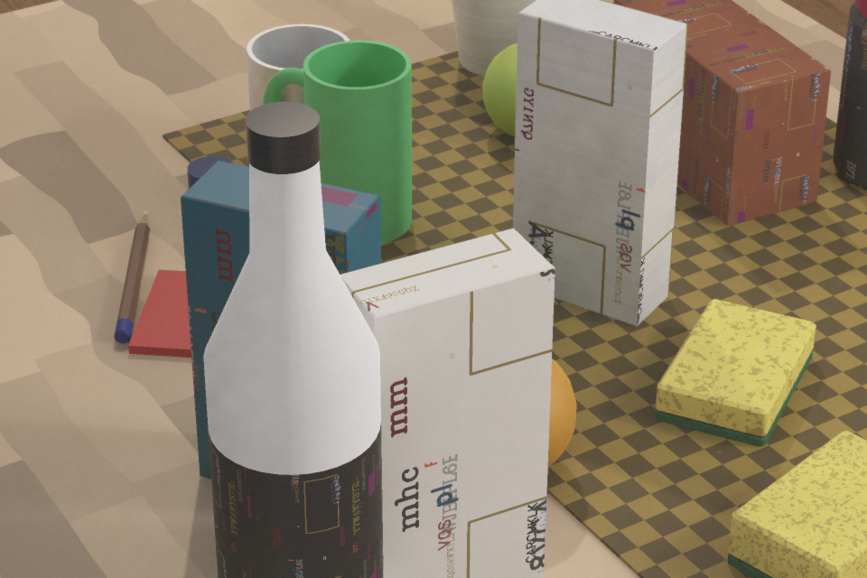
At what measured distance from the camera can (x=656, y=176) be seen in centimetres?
126.5

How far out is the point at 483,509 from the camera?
42.37 inches

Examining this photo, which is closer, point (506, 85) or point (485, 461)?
point (485, 461)

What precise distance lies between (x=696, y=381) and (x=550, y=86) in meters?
0.188

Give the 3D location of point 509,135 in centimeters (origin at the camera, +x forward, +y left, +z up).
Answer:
(150.4, -5.2, 10.3)

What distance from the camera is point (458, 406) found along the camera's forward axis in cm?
103.5

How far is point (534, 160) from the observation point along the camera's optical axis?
1.293 metres

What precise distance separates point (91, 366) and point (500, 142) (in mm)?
356

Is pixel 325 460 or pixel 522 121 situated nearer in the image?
pixel 325 460

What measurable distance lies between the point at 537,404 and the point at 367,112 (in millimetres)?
331

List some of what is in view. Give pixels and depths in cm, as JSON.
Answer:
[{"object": "box", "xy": [600, 150], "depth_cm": 126.3}, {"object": "sponge", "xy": [735, 372], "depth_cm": 122.7}]

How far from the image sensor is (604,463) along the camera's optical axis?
47.15 inches

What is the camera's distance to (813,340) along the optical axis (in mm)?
1272

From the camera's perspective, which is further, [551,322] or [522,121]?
[522,121]

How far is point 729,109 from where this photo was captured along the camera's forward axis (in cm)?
136.7

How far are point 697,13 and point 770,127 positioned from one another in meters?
0.109

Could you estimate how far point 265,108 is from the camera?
90.5 centimetres

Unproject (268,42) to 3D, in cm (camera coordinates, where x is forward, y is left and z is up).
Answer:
(144.9, 10.7, 16.0)
